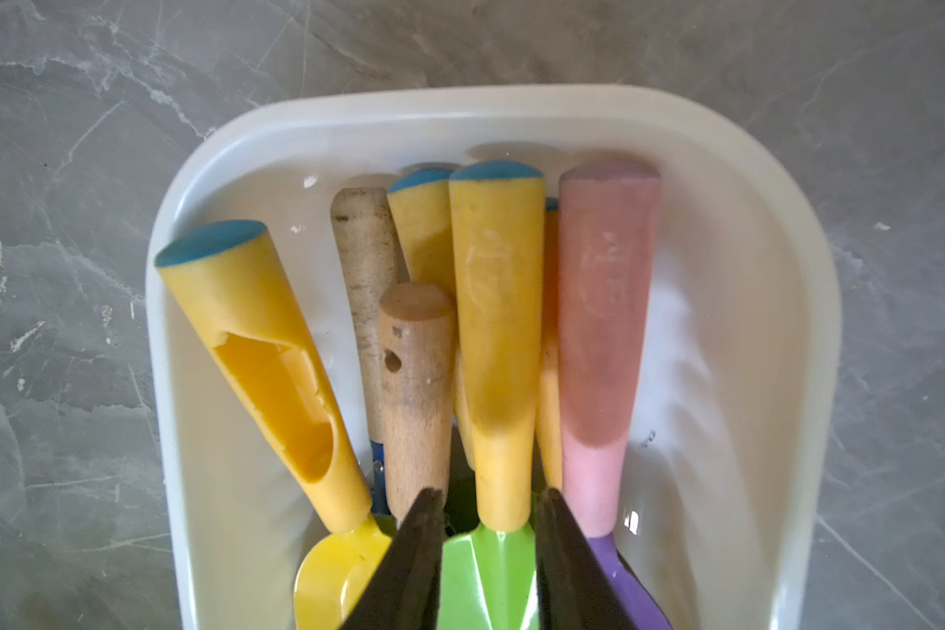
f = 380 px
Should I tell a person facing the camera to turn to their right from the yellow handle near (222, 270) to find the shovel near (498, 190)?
no
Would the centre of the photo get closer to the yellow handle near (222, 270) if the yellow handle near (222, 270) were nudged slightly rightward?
yes
